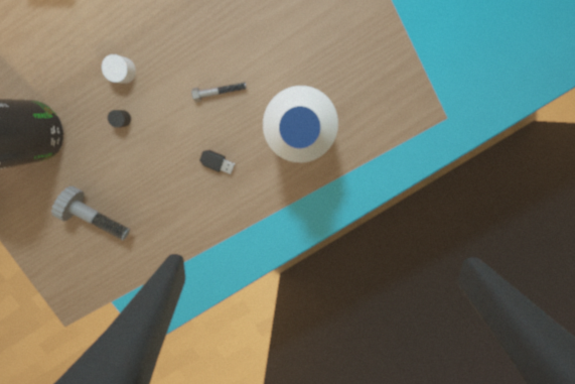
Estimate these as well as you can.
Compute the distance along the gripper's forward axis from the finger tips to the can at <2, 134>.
9.0 inches along the approach axis.
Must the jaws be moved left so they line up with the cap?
Yes
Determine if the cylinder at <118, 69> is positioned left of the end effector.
Yes
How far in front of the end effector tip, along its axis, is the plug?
Roughly 11.5 inches ahead of the tips.
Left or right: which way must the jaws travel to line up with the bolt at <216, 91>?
Left, no doubt.
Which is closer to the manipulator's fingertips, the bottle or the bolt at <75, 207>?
The bottle, it's closer.
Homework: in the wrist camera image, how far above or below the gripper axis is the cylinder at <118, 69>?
Jog 1.0 inches up.
